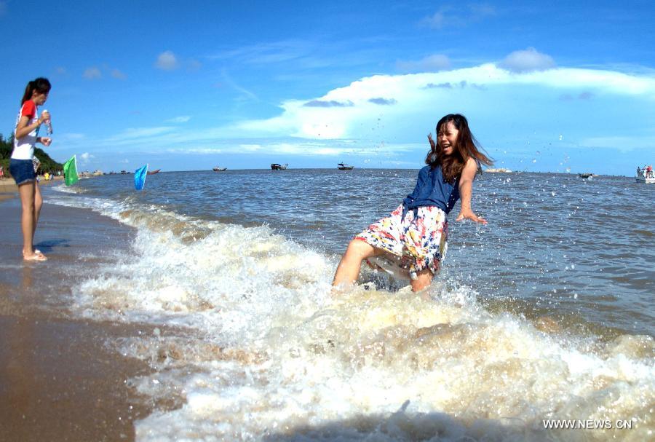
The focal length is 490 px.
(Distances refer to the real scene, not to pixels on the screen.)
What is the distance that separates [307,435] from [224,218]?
1082cm

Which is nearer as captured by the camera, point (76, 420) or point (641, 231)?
point (76, 420)

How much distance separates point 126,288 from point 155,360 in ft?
6.17

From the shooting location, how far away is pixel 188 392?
2.75 metres

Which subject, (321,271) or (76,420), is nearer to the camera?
(76,420)

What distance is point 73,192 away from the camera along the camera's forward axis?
96.0 feet

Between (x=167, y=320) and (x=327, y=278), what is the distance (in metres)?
2.16

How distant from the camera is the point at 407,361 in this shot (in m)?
3.21

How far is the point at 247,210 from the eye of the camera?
15094 mm

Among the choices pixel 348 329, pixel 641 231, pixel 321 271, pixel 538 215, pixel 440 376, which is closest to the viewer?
pixel 440 376

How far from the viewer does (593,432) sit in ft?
7.91

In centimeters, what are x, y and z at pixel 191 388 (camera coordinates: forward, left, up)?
(281, 78, -95)

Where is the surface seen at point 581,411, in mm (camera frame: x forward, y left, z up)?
(2537, -1306, -979)

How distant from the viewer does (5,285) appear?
483 centimetres

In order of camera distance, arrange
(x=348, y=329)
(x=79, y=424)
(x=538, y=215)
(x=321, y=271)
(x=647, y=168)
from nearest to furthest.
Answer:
(x=79, y=424), (x=348, y=329), (x=321, y=271), (x=538, y=215), (x=647, y=168)

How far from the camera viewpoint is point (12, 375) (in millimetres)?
2848

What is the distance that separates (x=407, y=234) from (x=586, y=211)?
37.0 ft

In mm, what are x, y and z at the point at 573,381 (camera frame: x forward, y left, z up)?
(2848, -1420, -927)

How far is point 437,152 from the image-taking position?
4418 mm

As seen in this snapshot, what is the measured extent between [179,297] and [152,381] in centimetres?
190

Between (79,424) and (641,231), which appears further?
(641,231)

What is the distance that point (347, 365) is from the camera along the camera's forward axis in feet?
10.6

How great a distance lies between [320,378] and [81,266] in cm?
422
